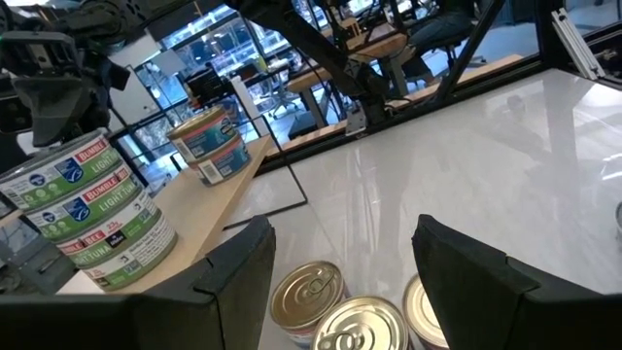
> Is my hand over to the right of the gold-lidded tin seen at (420, 315)?
A: No B: Yes
A
> Lateral avoidance of the gold lid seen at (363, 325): which direction should the gripper move?
A: right B: left
B
> To drag the gold-lidded tin seen at (420, 315) across to the blue-labelled tin seen at (199, 136), does it go up or down in the image?
A: up B: down
A
> If the robot picked up the blue-labelled tin seen at (199, 136) and set it down at the gold lid, would the object move farther from the camera or closer to the camera?
A: farther B: closer
B
> Is the gripper situated to the left of the blue-labelled tin seen at (199, 136)?
A: Yes B: No
B
> If a person carried the gold-lidded tin seen at (420, 315) to the blue-labelled tin seen at (199, 136), would they be moving it farther from the camera or closer to the camera?
A: farther B: closer
A
> The direction from the blue-labelled tin seen at (199, 136) to the gold lid in the image: down or up?
A: down B: up
A
